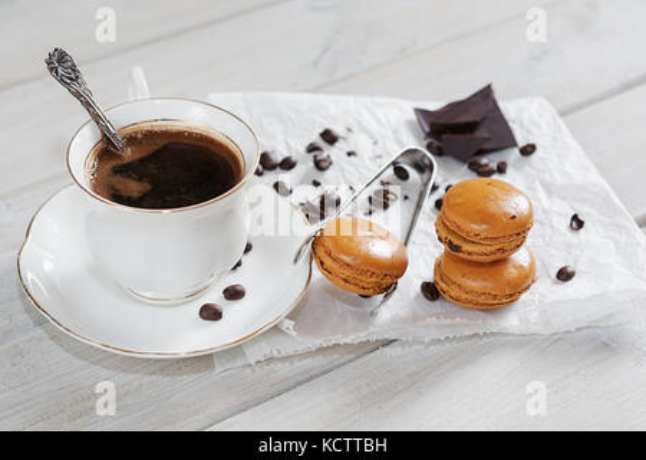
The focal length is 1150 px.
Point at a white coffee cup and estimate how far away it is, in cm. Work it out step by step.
Pixel: (172, 232)
Edge pixels: (160, 302), (175, 99)
Span in pixels = sqrt((175 - 160)**2 + (302 - 99)**2) = 204 px
Actual span ~ 9.3 cm
Depth = focal length * actual span / span in pixels = 1150 * 9.3 / 204 = 52.4 cm
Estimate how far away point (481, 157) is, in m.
0.667
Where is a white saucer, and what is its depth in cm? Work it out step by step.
Pixel: (139, 321)
Edge pixels: (19, 275), (295, 304)
Span in pixels = sqrt((295 - 19)**2 + (304 - 275)**2) = 278 px
Actual span ~ 13.0 cm
Depth = focal length * actual span / span in pixels = 1150 * 13.0 / 278 = 53.8 cm
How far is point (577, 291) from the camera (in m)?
0.573
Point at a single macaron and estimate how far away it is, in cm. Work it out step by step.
Pixel: (484, 279)
Edge pixels: (435, 282), (534, 276)
Span in pixels = sqrt((534 - 435)**2 + (282 - 276)**2) = 99 px
Actual span ~ 4.7 cm
Depth = focal length * actual span / span in pixels = 1150 * 4.7 / 99 = 54.6 cm
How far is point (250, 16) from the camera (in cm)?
78.6
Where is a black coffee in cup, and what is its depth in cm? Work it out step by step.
Pixel: (165, 167)
Edge pixels: (86, 173), (243, 161)
Span in pixels = sqrt((243 - 86)**2 + (173 - 161)**2) = 157 px
Actual span ~ 7.3 cm
Depth = focal length * actual span / span in pixels = 1150 * 7.3 / 157 = 53.5 cm
